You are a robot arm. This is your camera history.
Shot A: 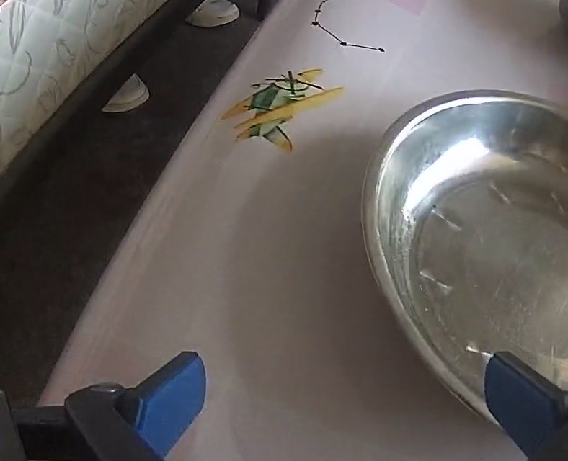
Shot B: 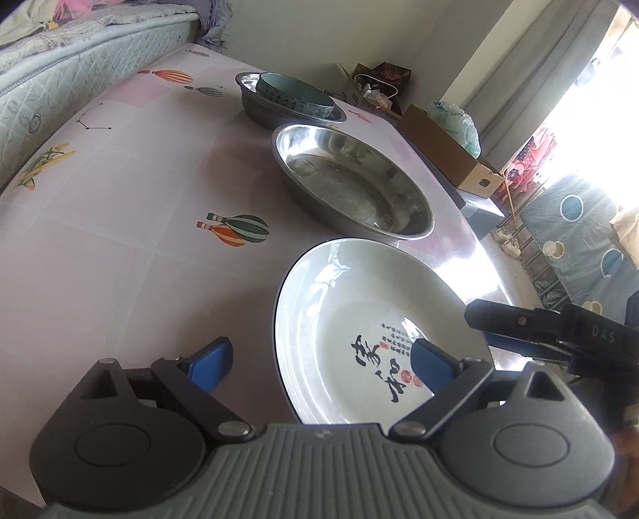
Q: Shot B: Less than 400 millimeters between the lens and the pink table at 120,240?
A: yes
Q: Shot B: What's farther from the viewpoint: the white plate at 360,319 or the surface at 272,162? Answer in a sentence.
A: The surface at 272,162 is deeper.
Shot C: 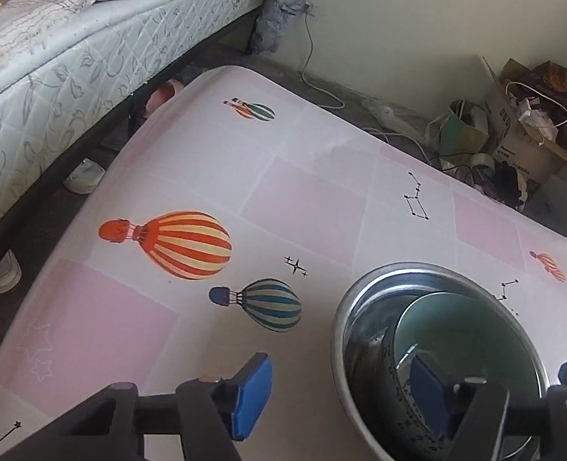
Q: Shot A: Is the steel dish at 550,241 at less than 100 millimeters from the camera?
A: no
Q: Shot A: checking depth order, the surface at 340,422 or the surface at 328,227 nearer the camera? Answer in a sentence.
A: That's the surface at 340,422.
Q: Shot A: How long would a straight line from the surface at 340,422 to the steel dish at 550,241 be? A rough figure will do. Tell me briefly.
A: About 145 millimeters apart.
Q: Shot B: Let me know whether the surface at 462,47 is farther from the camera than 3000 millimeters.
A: no
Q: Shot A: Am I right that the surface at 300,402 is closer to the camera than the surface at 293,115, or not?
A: yes
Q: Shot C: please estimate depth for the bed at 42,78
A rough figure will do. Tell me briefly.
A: About 467 millimeters.
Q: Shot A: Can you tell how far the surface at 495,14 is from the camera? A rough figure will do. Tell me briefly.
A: Around 397 millimeters.
